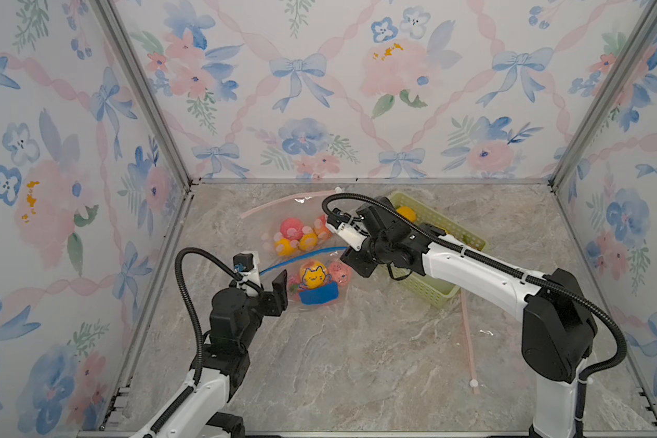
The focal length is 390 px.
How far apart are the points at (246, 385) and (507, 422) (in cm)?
55.5
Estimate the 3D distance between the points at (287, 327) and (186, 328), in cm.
23.7
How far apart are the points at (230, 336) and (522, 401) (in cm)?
62.4
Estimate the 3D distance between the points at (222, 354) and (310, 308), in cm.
30.4
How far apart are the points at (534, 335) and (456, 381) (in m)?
0.403
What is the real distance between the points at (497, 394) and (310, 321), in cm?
44.2
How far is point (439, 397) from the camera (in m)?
0.829
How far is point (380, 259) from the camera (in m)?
0.742
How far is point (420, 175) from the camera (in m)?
1.255
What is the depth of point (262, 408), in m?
0.813
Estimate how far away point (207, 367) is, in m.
0.618
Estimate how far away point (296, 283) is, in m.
0.912
